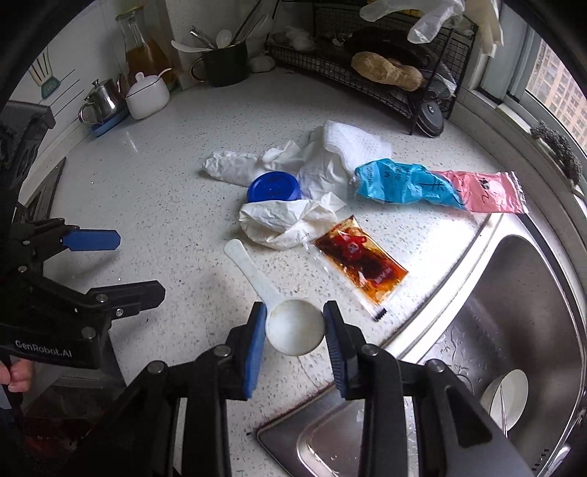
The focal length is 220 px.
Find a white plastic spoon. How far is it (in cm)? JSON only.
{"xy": [281, 311], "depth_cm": 11.0}
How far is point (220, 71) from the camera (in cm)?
28.8
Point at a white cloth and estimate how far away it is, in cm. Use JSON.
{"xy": [351, 146], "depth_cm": 17.0}
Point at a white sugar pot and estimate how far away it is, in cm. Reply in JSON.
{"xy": [146, 93], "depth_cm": 24.7}
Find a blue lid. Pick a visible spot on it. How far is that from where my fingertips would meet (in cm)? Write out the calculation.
Where the fingertips would meet: pixel (296, 311), depth ≈ 12.9 cm
Blue lid: pixel (272, 186), depth ≈ 16.4 cm
Forward = object depth - fingertip depth = 16.4 - 12.9 = 3.5 cm
Right of the fingertips ≈ -1.8 cm
Down from the fingertips ≈ -8.6 cm
Straight-line distance = √(forward² + right² + down²) = √(3.5² + (-1.8)² + (-8.6)²) = 9.5 cm
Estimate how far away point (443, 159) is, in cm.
21.3
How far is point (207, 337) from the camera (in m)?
0.136
